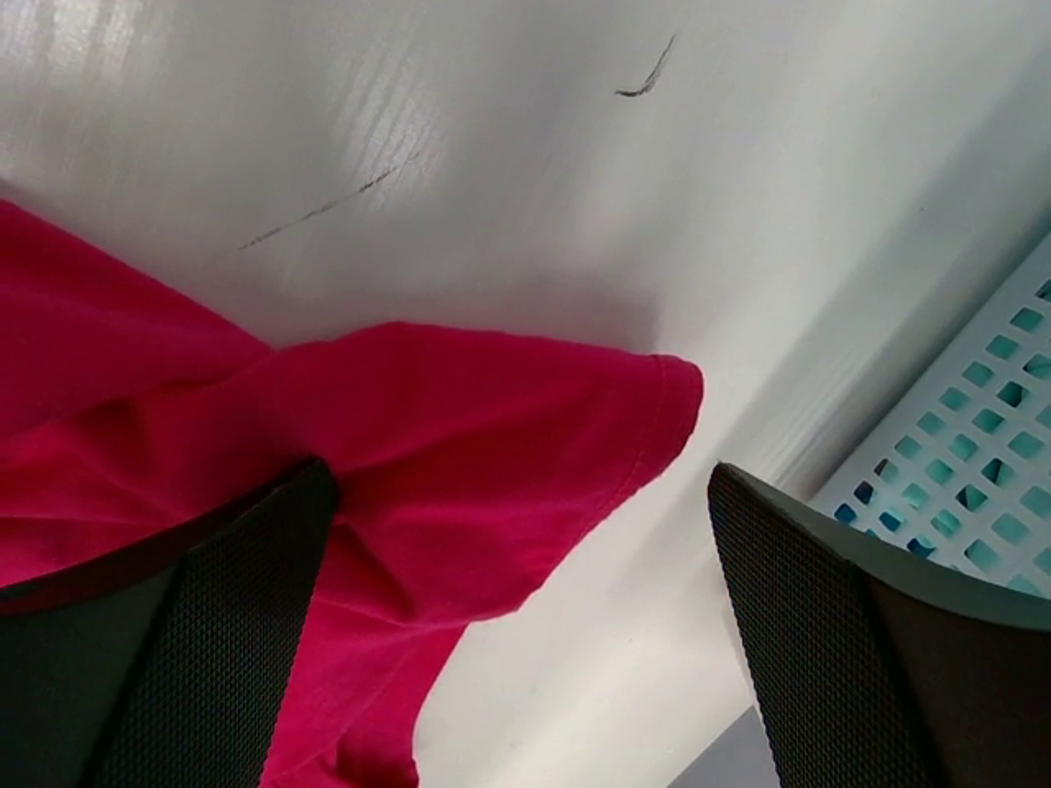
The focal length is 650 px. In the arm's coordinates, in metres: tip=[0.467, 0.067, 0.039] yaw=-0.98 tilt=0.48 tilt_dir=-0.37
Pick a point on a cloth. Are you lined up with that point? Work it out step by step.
Cloth: pixel (480, 450)
Going straight down, the gripper lands at: (515, 471)
Gap right in the image ≈ -0.007 m
Gap up in the image ≈ 0.009 m
Image right, in the arm's axes = (cos(yaw), sin(yaw)) = (cos(-0.98), sin(-0.98)) = (0.557, -0.830)
Image up, in the arm's axes = (-sin(yaw), cos(yaw)) = (0.830, 0.557)
Move = gap right · image right + gap up · image up = -0.007 · (0.557, -0.830) + 0.009 · (0.830, 0.557) = (0.004, 0.011) m
Goal = tip + move = (0.467, 0.067) + (0.004, 0.011) = (0.471, 0.078) m
Distance to move = √(0.004² + 0.011²) = 0.012 m
Lined up (within 0.02 m)? 0.012 < 0.02, so yes
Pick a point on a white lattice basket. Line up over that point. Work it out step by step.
White lattice basket: pixel (946, 480)
Going straight down, the gripper lands at: (515, 471)
Gap right in the image ≈ 0.140 m
Gap up in the image ≈ -0.036 m
Image right, in the arm's axes = (cos(yaw), sin(yaw)) = (cos(-0.98), sin(-0.98)) = (0.557, -0.830)
Image up, in the arm's axes = (-sin(yaw), cos(yaw)) = (0.830, 0.557)
Move = gap right · image right + gap up · image up = 0.140 · (0.557, -0.830) + (-0.036) · (0.830, 0.557) = (0.048, -0.136) m
Goal = tip + move = (0.467, 0.067) + (0.048, -0.136) = (0.515, -0.069) m
Distance to move = √(0.048² + (-0.136)²) = 0.144 m
Lined up to begin with (within 0.02 m)? 0.144 ≥ 0.02, so no
